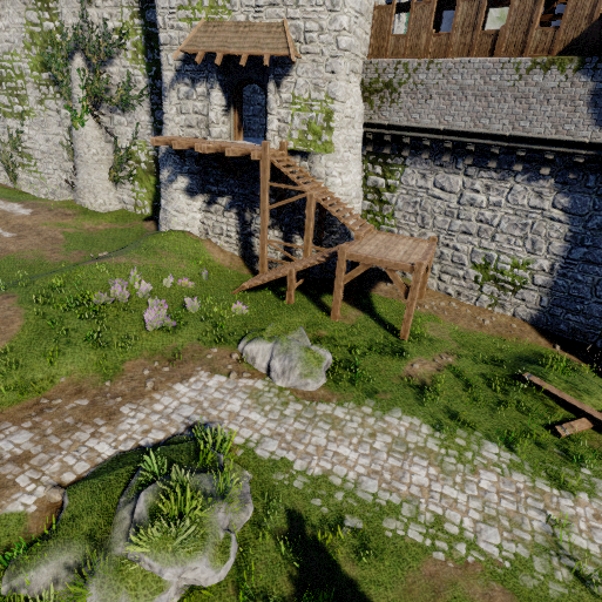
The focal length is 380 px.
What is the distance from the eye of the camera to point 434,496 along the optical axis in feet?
28.9

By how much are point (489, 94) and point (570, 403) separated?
11.8m

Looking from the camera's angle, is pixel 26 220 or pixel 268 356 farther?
pixel 26 220

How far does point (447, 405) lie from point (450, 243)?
893 centimetres

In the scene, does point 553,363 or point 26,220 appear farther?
point 26,220

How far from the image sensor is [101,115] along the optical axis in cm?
2605

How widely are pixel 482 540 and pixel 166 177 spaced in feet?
69.7

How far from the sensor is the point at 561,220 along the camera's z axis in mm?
14663

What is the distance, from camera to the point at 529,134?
1415 centimetres

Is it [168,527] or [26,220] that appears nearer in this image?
[168,527]

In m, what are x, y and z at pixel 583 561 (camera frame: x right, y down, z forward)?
(5.61, 5.17, 7.08)

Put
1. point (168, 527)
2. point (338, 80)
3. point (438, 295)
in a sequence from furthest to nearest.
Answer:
point (438, 295)
point (338, 80)
point (168, 527)

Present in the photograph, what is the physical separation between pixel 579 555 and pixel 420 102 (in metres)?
16.6

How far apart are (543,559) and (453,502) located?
6.42ft

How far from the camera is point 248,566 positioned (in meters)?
6.84

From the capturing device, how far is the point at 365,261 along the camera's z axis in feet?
47.0

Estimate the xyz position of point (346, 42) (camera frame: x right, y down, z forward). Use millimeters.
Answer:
(1905, -10575, 15649)

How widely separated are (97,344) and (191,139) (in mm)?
11759

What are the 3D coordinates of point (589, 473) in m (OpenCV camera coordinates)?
(7.77, 4.64, 9.66)

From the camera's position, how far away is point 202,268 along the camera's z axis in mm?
19824

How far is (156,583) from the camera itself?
637 centimetres

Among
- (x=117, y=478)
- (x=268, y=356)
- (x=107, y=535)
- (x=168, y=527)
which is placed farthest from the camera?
(x=268, y=356)

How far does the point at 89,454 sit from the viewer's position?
9389mm
